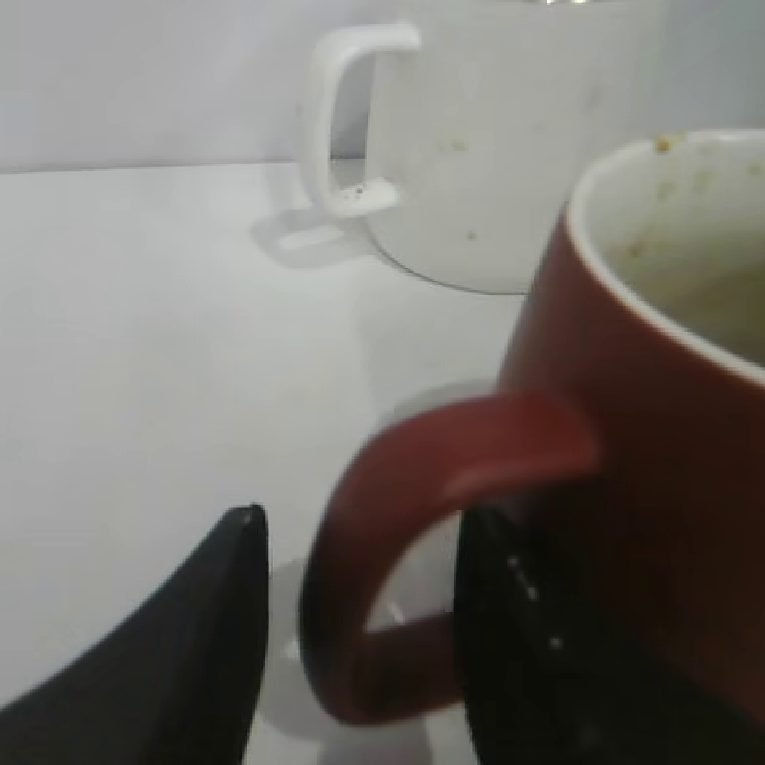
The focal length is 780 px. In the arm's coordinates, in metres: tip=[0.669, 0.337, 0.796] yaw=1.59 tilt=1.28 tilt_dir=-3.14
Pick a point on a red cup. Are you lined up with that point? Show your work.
Red cup: at (725, 528)
Going straight down, the gripper lands at: (360, 587)
Error right in the image: about 0.039 m
Error up in the image: about -0.016 m (measured in the arm's xy plane; from this camera angle, the point appears above the landing spot)
Image right, in the arm's axes = (cos(yaw), sin(yaw)) = (cos(1.59), sin(1.59)) = (-0.019, 1.000)
Image up, in the arm's axes = (-sin(yaw), cos(yaw)) = (-1.000, -0.019)
Move = error right * image right + error up * image up = 0.039 * (-0.019, 1.000) + (-0.016) * (-1.000, -0.019) = (0.015, 0.039) m
Goal = tip + move = (0.669, 0.337) + (0.015, 0.039) = (0.684, 0.376) m
Length of the move = sqrt(0.015^2 + 0.039^2) = 0.042 m
Lined up (within 0.02 m)? 0.042 >= 0.02, so no
